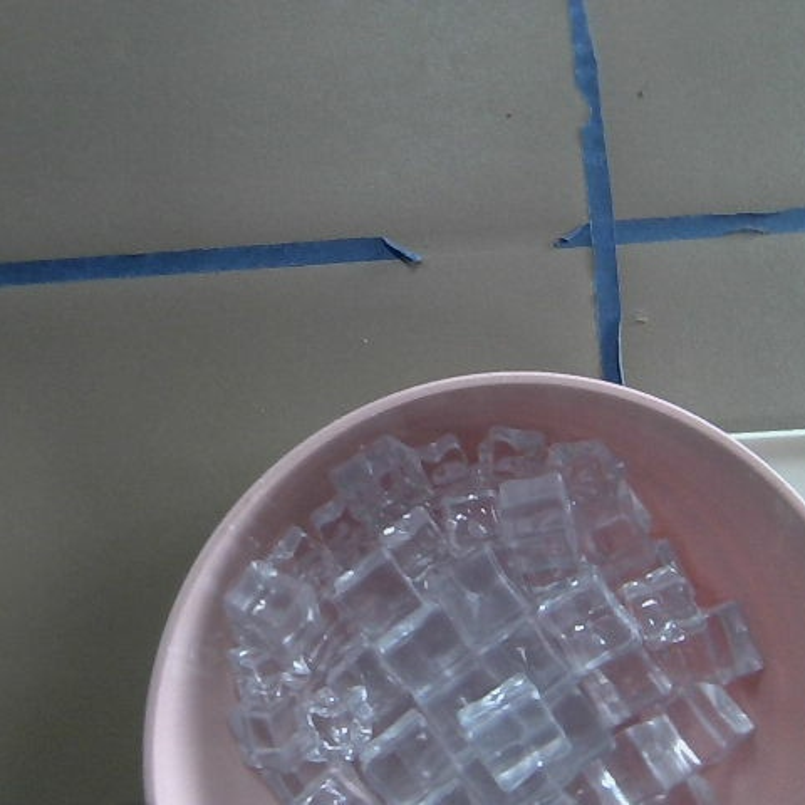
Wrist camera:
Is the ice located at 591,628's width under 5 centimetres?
Yes.
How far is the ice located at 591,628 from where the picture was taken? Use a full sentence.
The ice located at 591,628 is at a depth of 0.244 metres.
